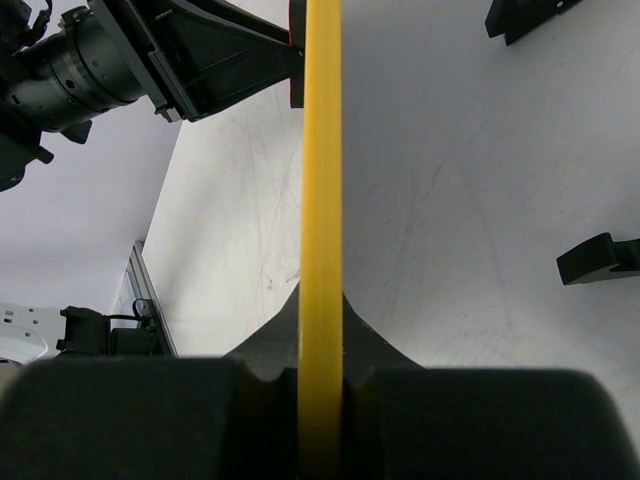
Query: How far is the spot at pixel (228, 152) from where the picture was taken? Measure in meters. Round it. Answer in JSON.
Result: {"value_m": 0.54}
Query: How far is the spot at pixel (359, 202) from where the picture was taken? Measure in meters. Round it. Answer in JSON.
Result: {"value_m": 0.31}
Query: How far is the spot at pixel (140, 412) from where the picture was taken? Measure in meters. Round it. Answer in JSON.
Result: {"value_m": 0.03}
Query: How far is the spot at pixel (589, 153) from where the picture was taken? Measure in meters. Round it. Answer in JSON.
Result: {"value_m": 0.19}
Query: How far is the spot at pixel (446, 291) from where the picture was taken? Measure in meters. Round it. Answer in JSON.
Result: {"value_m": 0.24}
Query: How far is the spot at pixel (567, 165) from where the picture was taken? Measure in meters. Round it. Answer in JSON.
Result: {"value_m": 0.20}
